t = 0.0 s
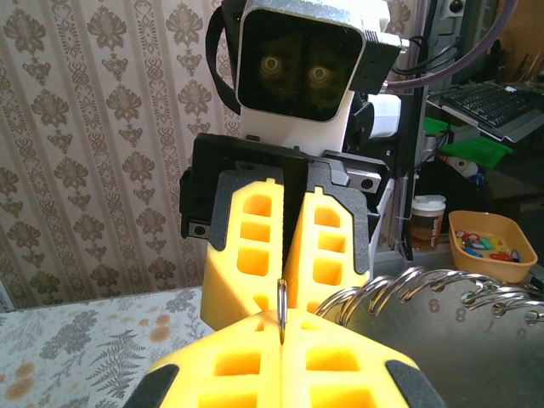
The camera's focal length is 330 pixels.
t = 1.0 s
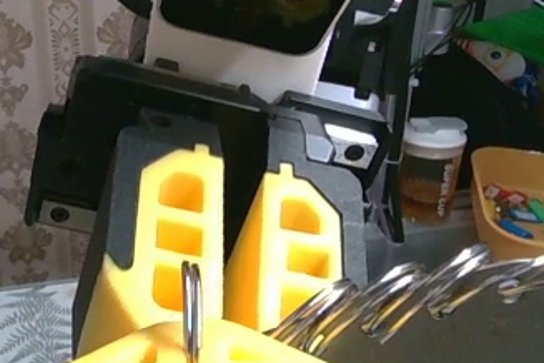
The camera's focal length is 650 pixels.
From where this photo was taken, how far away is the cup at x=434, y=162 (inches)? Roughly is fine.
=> It's roughly 34 inches from the lens.
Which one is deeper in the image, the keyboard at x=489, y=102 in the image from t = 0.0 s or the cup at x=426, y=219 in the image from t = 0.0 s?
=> That's the cup.
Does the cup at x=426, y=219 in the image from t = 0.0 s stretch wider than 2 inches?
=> yep
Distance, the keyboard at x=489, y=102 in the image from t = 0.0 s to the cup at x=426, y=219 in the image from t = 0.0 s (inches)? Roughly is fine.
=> It's about 12 inches.
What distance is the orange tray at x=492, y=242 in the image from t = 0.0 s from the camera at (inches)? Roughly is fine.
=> Looks like 34 inches.
